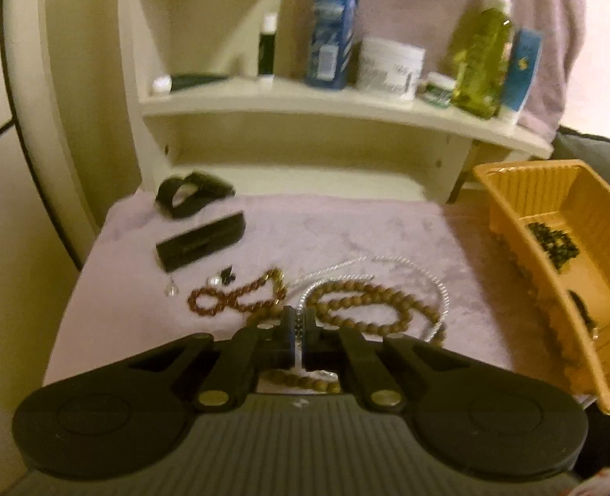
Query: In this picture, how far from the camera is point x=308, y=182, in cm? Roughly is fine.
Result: 30
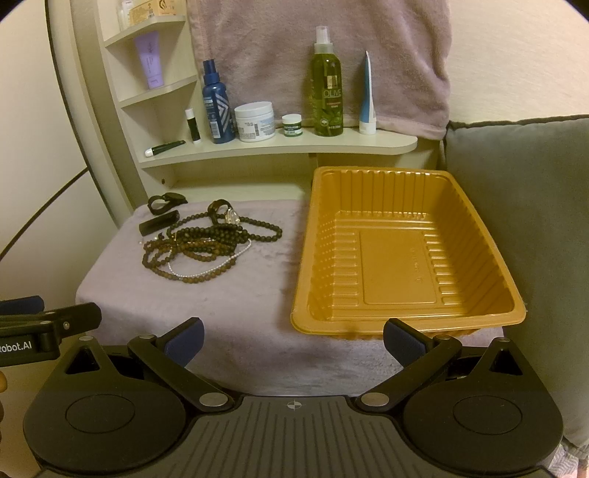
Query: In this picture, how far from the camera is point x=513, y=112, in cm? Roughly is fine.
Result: 36
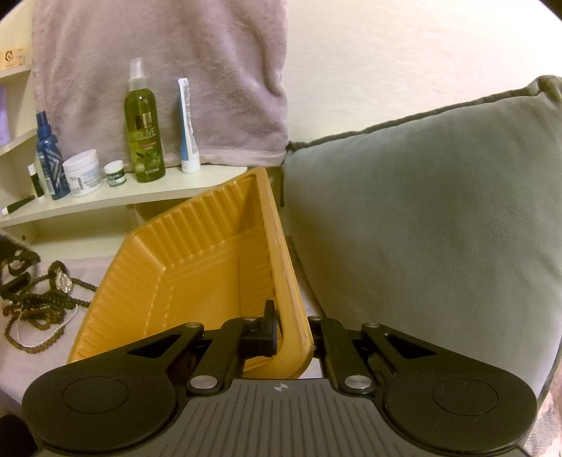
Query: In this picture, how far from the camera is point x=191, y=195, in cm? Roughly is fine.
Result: 31
